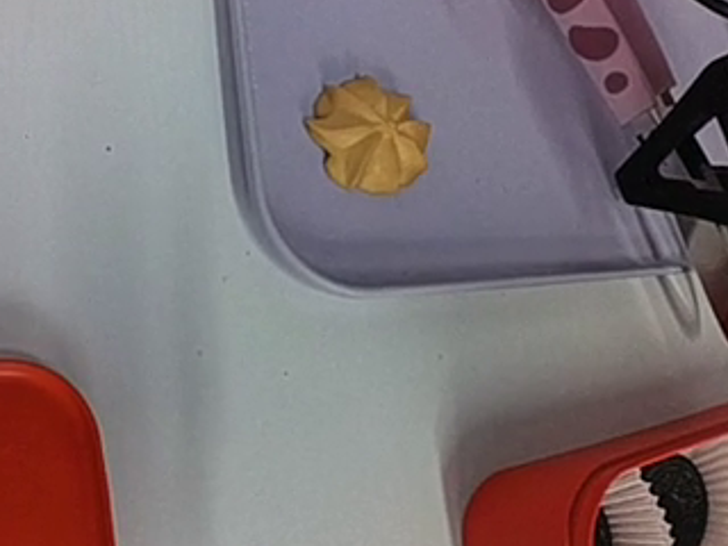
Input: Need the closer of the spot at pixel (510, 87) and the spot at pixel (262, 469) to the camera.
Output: The spot at pixel (262, 469)
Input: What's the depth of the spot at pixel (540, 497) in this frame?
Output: 222mm
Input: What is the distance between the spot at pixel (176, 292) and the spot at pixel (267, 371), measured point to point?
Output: 36mm
